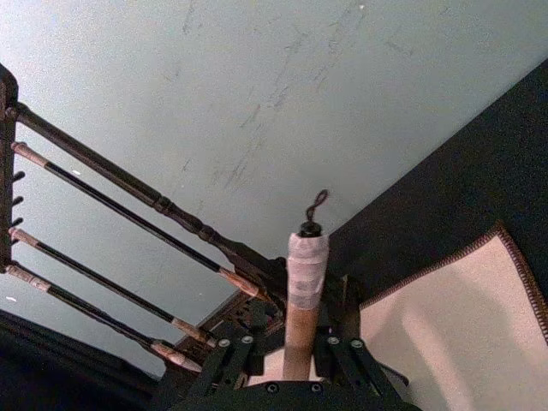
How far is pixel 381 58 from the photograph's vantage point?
1.051 ft

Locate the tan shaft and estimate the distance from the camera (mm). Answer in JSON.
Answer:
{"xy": [302, 335], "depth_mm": 138}

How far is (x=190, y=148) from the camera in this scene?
44.1cm

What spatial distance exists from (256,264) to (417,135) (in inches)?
8.88

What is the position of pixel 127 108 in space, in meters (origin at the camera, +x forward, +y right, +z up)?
(0.422, -0.182, 0.123)

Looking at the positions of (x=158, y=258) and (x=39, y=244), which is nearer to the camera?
(x=39, y=244)

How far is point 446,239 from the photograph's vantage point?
0.894ft

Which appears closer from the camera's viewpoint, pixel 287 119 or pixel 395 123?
pixel 395 123

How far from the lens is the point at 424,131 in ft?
1.167

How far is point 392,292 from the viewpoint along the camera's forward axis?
289 millimetres

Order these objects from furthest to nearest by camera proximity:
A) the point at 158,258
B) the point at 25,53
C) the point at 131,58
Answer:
1. the point at 158,258
2. the point at 25,53
3. the point at 131,58

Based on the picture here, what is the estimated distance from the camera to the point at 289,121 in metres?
0.384

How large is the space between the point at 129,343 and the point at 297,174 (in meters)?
0.762

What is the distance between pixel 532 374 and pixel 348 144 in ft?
0.891

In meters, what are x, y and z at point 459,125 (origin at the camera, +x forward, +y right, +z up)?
(0.344, 0.192, 0.083)

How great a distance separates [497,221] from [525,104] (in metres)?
0.118

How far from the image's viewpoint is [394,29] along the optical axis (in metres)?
0.302

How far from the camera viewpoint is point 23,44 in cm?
39.6
